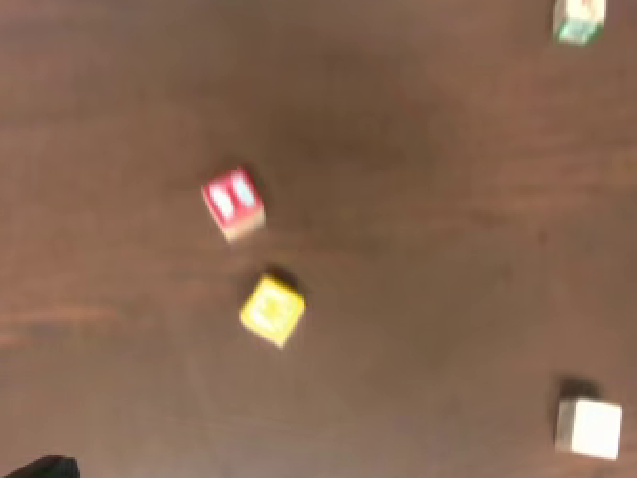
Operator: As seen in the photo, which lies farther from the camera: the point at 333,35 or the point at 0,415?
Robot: The point at 333,35 lies farther out.
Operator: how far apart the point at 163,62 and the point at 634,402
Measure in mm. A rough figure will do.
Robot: Looks like 406 millimeters.
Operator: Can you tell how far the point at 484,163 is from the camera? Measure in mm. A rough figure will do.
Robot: 445 millimeters or so.
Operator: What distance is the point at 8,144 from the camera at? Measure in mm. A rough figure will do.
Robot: The point at 8,144 sits about 439 millimeters away.
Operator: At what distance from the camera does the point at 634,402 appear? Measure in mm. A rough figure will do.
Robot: The depth is 401 millimeters.
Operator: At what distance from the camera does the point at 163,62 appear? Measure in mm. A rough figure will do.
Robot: 460 millimeters.
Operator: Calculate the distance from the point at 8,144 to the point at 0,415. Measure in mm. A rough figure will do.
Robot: Straight line: 180 millimeters.
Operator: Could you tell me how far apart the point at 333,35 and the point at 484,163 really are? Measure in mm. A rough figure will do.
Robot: It comes to 147 millimeters.
